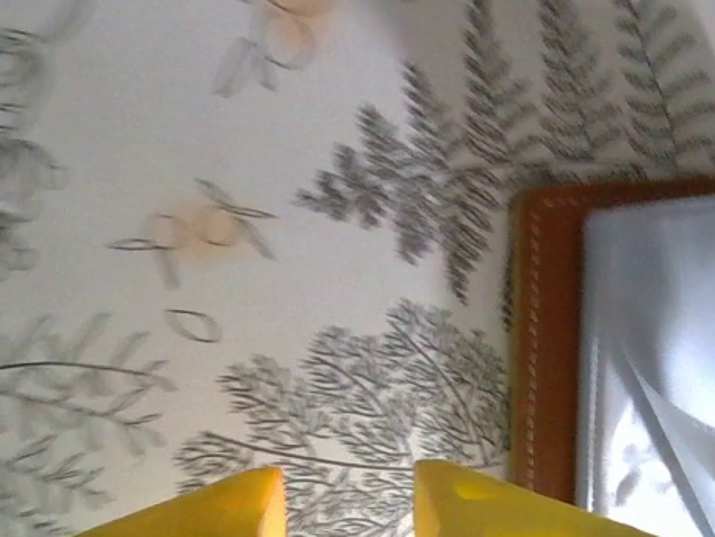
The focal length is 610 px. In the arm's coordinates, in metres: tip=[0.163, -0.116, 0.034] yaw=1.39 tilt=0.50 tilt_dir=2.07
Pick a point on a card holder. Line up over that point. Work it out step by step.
Card holder: pixel (686, 348)
Going straight down, the gripper lands at: (299, 435)
Offset right in the image: about 0.085 m
Offset up in the image: about 0.010 m
Image right, in the arm's axes = (cos(yaw), sin(yaw)) = (cos(1.39), sin(1.39)) = (0.180, 0.984)
Image up, in the arm's axes = (-sin(yaw), cos(yaw)) = (-0.984, 0.180)
Move = offset right * image right + offset up * image up = 0.085 * (0.180, 0.984) + 0.010 * (-0.984, 0.180) = (0.005, 0.085) m
Target = tip + move = (0.163, -0.116) + (0.005, 0.085) = (0.168, -0.031) m
Distance to move = sqrt(0.005^2 + 0.085^2) = 0.085 m
Already lined up (within 0.02 m)? 0.085 >= 0.02, so no
